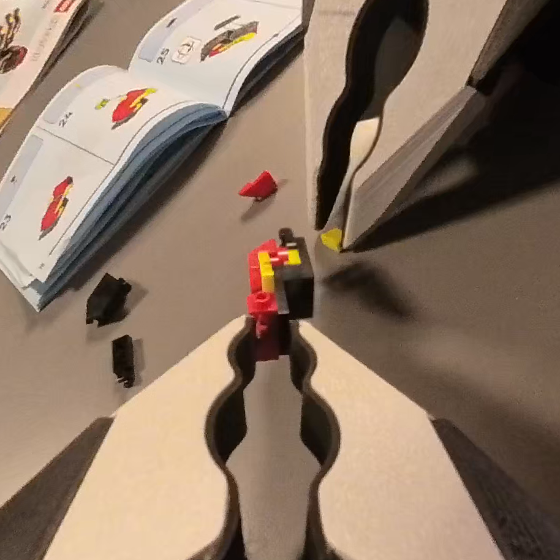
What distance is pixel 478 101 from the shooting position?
0.159 m

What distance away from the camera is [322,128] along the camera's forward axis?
0.604 ft

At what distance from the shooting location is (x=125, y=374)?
191 mm

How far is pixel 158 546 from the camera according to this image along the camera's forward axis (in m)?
0.064

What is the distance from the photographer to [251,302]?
14.0cm

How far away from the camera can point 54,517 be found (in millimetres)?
69

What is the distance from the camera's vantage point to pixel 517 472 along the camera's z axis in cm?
12.9

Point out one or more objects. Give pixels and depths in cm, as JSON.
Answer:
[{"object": "open instruction booklet", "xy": [128, 124], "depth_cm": 25.5}, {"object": "leaflet", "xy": [7, 67], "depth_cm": 39.6}]

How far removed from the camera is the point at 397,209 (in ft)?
0.652
